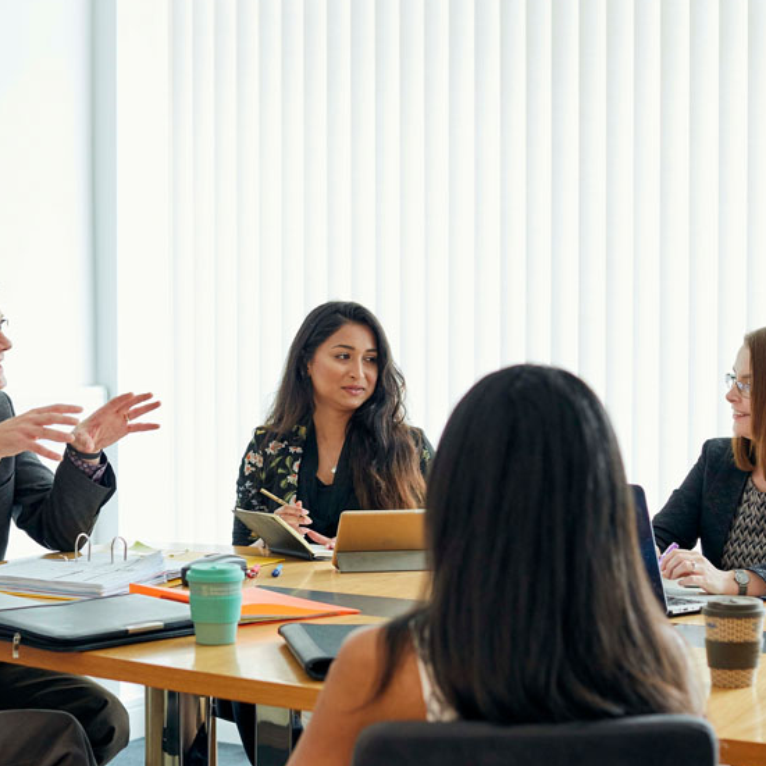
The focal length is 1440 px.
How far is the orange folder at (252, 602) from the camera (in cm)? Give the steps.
Opposite edges: (129, 587), (359, 612)
Real size ≈ 37.3 cm
Size in pixels = sqrt((359 - 129)^2 + (612 - 587)^2) = 231 px
Depth = focal length * real size / size in pixels = 1440 * 37.3 / 231 = 232.5 cm
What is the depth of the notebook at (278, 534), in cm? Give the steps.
Opposite edges: (236, 510), (316, 560)
Real size ≈ 19.4 cm
Size in pixels = sqrt((316 - 236)^2 + (560 - 510)^2) = 94 px
Depth = focal length * real size / size in pixels = 1440 * 19.4 / 94 = 297.2 cm
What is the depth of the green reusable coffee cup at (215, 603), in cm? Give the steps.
Opposite edges: (215, 560), (215, 646)
Real size ≈ 12.5 cm
Size in pixels = 646 - 560 = 86 px
Depth = focal length * real size / size in pixels = 1440 * 12.5 / 86 = 209.3 cm
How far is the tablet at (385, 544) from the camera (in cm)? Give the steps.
Opposite edges: (335, 543), (425, 543)
Real size ≈ 17.2 cm
Size in pixels = 425 - 335 = 90 px
Depth = focal length * real size / size in pixels = 1440 * 17.2 / 90 = 275.2 cm
